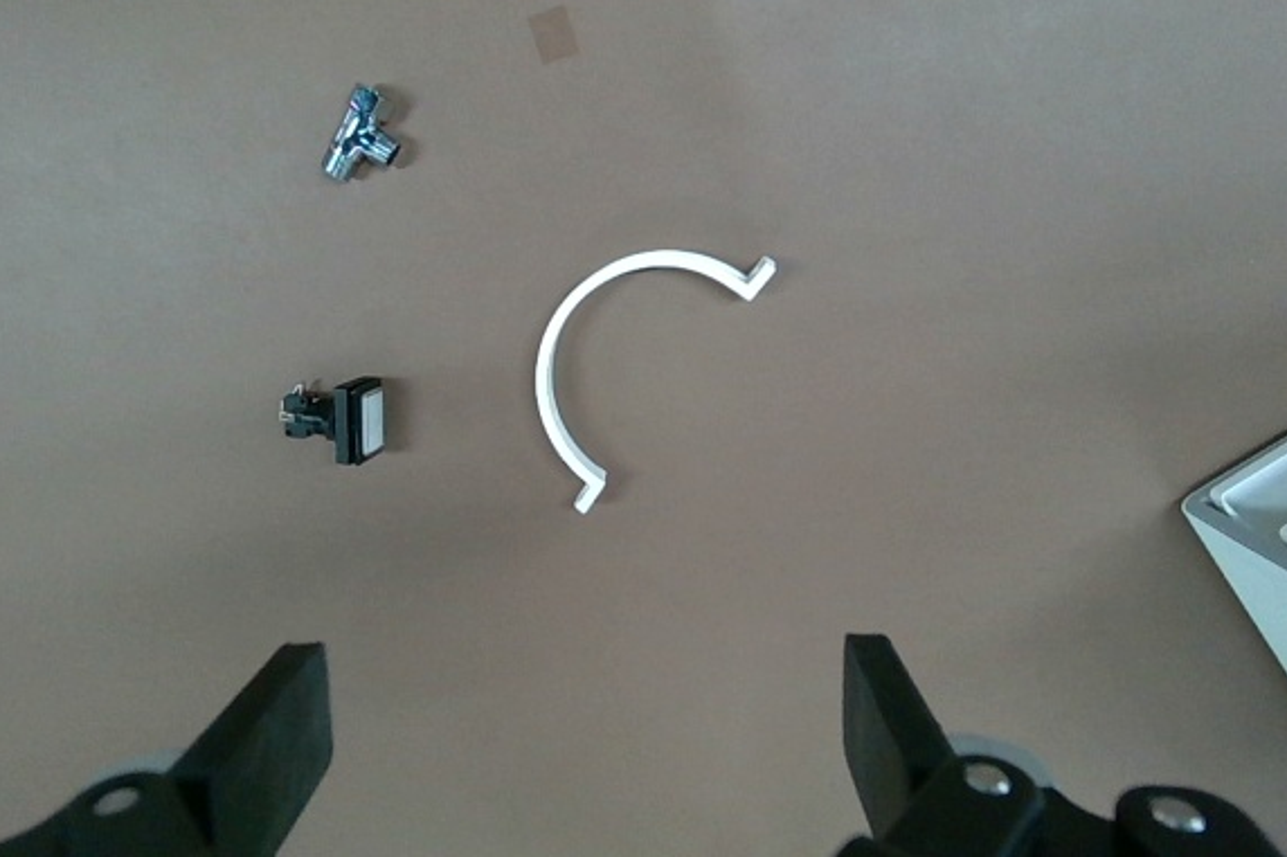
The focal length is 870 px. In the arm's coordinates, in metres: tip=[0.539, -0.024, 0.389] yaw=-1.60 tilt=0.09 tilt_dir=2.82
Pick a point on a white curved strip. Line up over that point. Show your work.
White curved strip: at (559, 331)
Where the gripper would land: (646, 315)
Error right in the image ~ -0.054 m
Error up in the image ~ -0.007 m
Image right, in the arm's axes = (cos(yaw), sin(yaw)) = (cos(-1.60), sin(-1.60)) = (-0.029, -1.000)
Image up, in the arm's axes = (-sin(yaw), cos(yaw)) = (1.000, -0.029)
Move = error right * image right + error up * image up = -0.054 * (-0.029, -1.000) + (-0.007) * (1.000, -0.029) = (-0.005, 0.054) m
New position = tip + move = (0.539, -0.024) + (-0.005, 0.054) = (0.534, 0.030) m
Length of the move = sqrt((-0.005)**2 + 0.054**2) = 0.054 m
Lined up before moving (within 0.02 m)? 0.054 >= 0.02, so no
